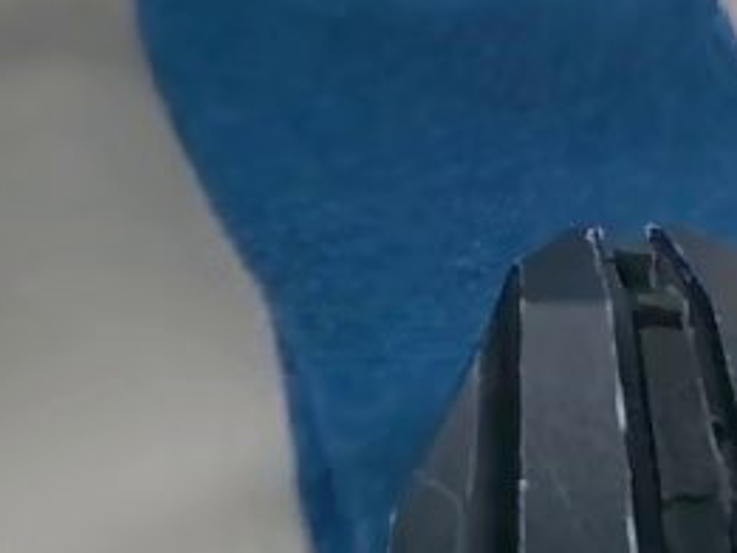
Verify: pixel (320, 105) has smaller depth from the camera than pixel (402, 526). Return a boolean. False
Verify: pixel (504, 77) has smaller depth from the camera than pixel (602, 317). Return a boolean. False
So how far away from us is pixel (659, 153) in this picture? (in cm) 12.3 cm.
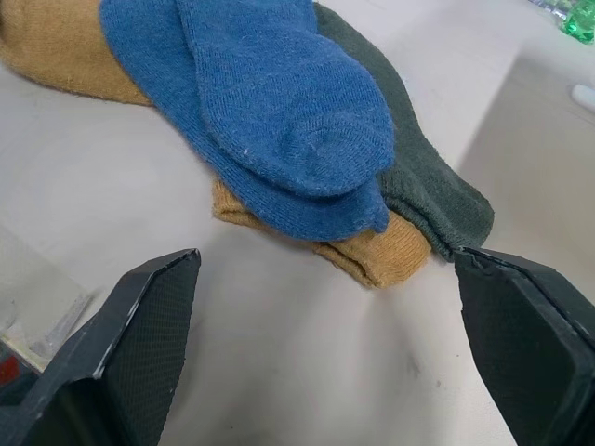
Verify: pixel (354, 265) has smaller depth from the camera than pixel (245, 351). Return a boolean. False
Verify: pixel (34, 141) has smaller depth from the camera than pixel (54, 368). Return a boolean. False
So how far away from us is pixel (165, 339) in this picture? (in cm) 7.7 cm.
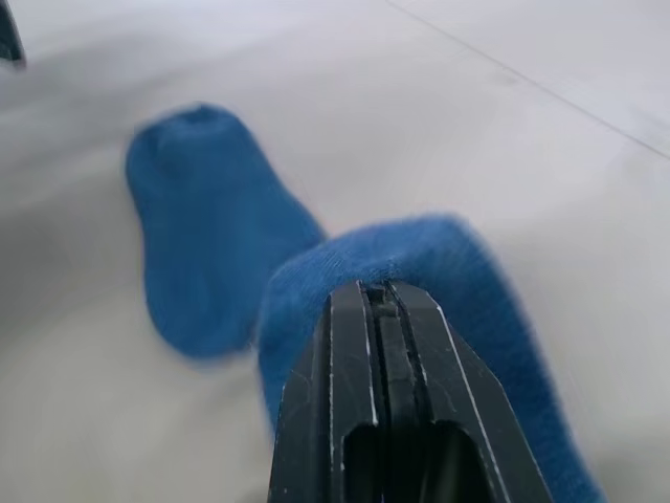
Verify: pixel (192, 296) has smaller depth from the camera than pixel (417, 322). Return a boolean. False
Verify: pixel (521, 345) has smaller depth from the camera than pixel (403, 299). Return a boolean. False
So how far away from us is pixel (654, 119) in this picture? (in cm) 24.2 cm.
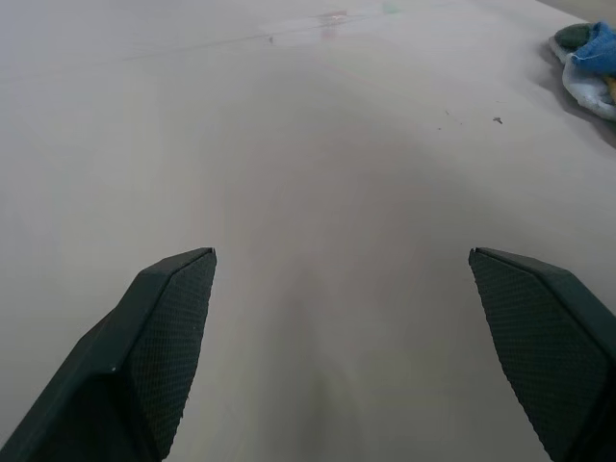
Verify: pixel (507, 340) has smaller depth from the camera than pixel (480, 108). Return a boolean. True
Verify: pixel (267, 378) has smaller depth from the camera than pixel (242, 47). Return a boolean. True
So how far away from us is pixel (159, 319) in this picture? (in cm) 6.6 cm.
